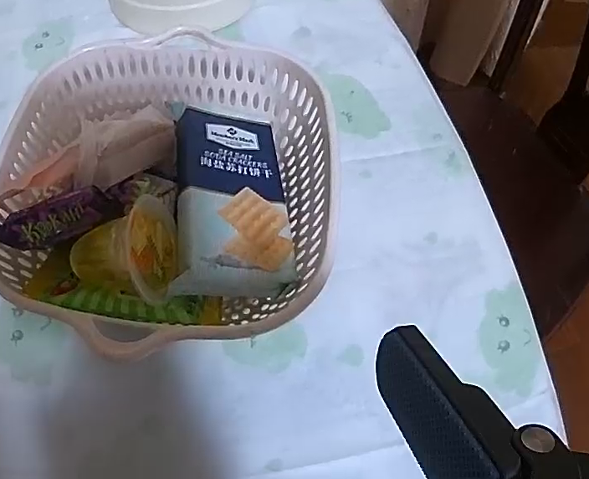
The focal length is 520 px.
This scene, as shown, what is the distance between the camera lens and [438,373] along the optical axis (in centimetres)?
9.5

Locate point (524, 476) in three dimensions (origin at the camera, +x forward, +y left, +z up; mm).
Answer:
(71, -39, -38)

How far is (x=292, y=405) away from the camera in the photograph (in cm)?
25.4

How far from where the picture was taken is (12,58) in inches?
13.67

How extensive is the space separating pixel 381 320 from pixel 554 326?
464 millimetres

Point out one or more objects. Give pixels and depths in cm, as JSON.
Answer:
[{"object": "basket", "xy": [312, 146], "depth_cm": 26.4}]

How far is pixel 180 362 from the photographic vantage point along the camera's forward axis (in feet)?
0.846

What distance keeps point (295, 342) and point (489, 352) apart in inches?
4.43

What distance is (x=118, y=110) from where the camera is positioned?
11.30 inches

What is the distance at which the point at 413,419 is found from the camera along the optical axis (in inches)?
3.87

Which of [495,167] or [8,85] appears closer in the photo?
[8,85]

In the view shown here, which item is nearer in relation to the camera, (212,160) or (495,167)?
(212,160)

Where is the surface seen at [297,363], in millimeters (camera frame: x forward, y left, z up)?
(265, -3, -64)

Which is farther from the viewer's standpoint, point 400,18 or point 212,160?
point 400,18

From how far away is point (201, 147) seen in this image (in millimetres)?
256

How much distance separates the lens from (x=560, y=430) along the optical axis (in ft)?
0.852

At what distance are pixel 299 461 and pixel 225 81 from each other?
209mm

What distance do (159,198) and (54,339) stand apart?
10.0 cm
